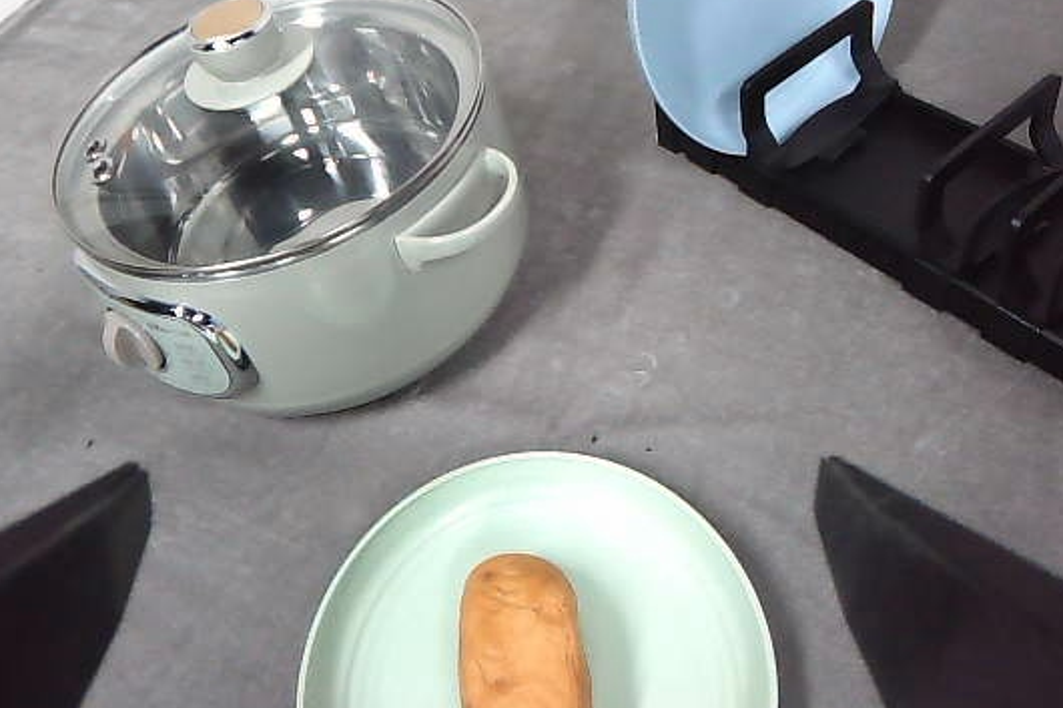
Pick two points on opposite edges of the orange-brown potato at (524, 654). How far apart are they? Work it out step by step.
Physical size ≈ 5.0 cm
Endpoints: (460, 654), (584, 654)
Apparent size = 584 − 460 = 124 px
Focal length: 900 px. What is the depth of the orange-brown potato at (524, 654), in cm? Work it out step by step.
Depth = focal length × physical size / apparent size = 900 × 5.0 / 124 = 36.3 cm
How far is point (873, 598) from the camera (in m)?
0.10
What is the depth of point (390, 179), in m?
0.60
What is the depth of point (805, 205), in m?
0.53
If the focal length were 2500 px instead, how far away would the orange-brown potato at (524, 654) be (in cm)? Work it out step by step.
Depth = focal length × physical size / apparent size = 2500 × 5.0 / 124 = 100.8 cm
